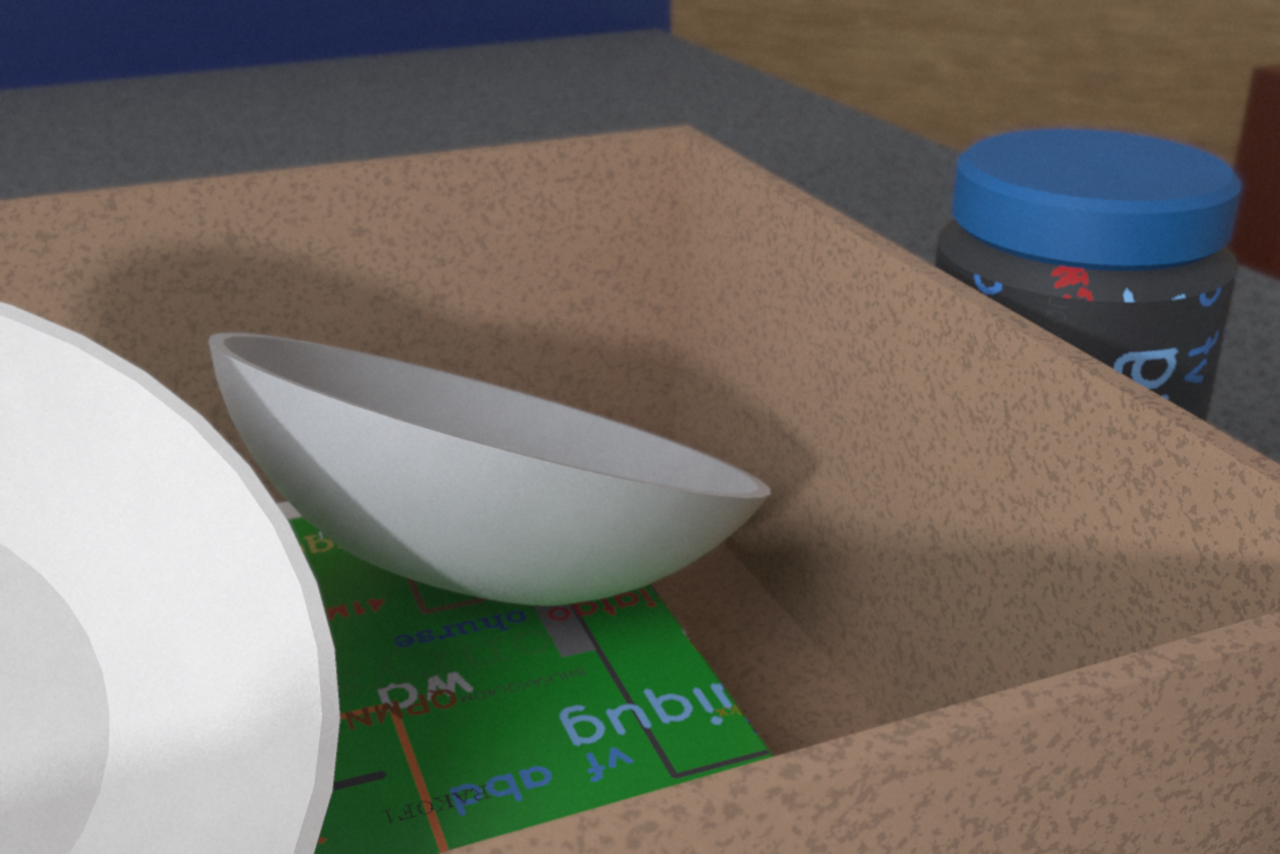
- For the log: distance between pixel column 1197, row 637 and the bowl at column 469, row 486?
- 13.2 centimeters.
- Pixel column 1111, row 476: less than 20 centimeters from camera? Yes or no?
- No.
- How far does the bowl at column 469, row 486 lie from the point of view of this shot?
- 25.9 centimeters.
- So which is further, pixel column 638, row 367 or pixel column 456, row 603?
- Pixel column 638, row 367.
